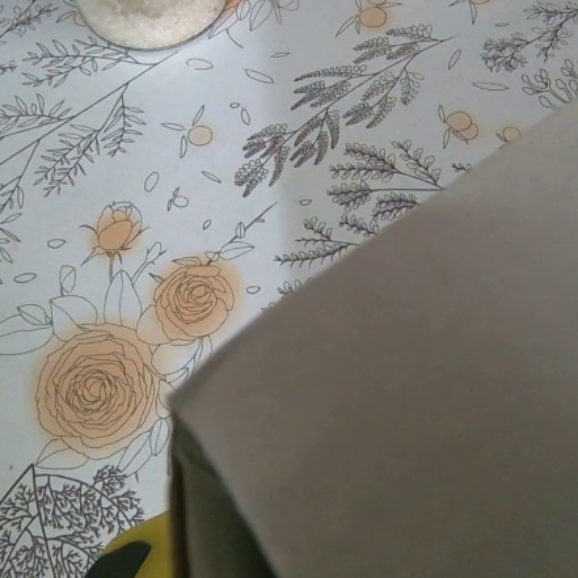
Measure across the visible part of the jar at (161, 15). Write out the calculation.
Actual span: about 5.2 cm
Edge pixels: (83, 15), (218, 15)
Span in pixels = 218 - 83 = 135 px
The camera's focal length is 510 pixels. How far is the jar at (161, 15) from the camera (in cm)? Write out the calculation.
Depth = focal length * actual span / span in pixels = 510 * 5.2 / 135 = 19.6 cm
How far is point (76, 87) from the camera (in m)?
0.20
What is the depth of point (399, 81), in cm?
20.2
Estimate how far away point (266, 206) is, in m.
0.18
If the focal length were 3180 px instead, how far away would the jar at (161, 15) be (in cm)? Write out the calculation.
Depth = focal length * actual span / span in pixels = 3180 * 5.2 / 135 = 122.5 cm
